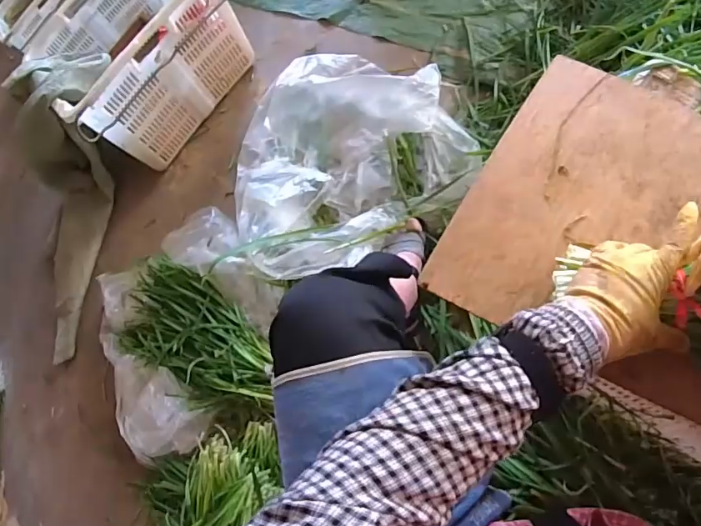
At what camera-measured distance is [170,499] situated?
1.070 metres

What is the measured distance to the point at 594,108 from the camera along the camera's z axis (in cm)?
53.4

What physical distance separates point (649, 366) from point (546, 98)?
336mm

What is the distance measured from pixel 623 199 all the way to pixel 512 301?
16.4cm

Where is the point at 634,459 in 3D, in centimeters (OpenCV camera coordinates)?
(40.9, 29.7, 63.5)

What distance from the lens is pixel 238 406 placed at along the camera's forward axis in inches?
38.30

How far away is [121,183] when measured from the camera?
1396 millimetres

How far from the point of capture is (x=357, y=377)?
0.445m

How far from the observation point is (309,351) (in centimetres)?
46.3

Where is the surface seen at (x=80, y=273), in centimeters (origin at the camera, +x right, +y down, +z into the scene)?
(-77.7, 0.6, 129.0)

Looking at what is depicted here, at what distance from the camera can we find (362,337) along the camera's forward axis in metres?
0.457

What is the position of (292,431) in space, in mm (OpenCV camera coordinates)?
(-60, 150, 456)

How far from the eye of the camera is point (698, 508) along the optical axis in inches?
24.55

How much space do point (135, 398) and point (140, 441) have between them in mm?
98

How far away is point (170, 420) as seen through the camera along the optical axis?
3.262 ft

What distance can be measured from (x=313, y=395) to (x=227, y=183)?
34.59 inches
